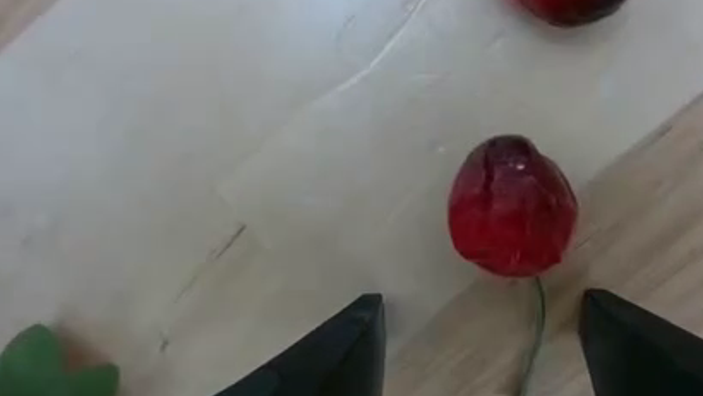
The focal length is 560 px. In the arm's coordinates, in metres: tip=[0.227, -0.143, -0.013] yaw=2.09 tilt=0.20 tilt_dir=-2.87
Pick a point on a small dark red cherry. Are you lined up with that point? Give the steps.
Small dark red cherry: pixel (515, 206)
Where the gripper would land: (480, 313)
Error right in the picture ≈ 0.004 m
Error up in the picture ≈ 0.024 m
Picture right, in the arm's axes = (cos(yaw), sin(yaw)) = (cos(2.09), sin(2.09)) = (-0.496, 0.868)
Picture up, in the arm's axes = (-sin(yaw), cos(yaw)) = (-0.868, -0.496)
Move = error right × picture right + error up × picture up = 0.004 × (-0.496, 0.868) + 0.024 × (-0.868, -0.496) = (-0.023, -0.008) m
Goal = tip + move = (0.227, -0.143) + (-0.023, -0.008) = (0.204, -0.151) m
Length of the move = √((-0.023)² + (-0.008)²) = 0.024 m
Lined up (within 0.02 m)? 0.024 ≥ 0.02, so no
